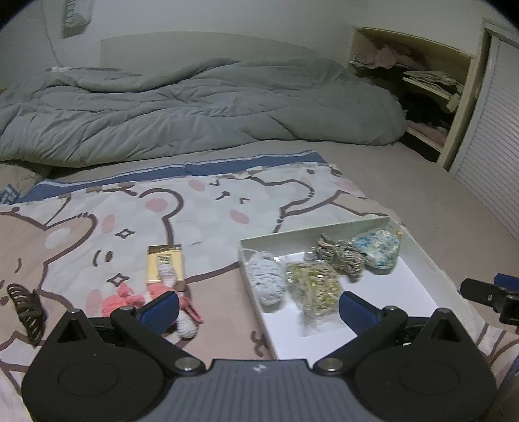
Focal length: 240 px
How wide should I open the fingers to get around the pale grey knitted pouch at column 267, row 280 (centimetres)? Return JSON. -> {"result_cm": 4.7}
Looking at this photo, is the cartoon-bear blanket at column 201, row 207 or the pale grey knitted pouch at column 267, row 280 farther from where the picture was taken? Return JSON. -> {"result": "cartoon-bear blanket"}
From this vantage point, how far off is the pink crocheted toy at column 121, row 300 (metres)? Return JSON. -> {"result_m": 0.251}
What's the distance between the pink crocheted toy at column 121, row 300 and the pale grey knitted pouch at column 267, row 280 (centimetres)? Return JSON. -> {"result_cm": 18.8}
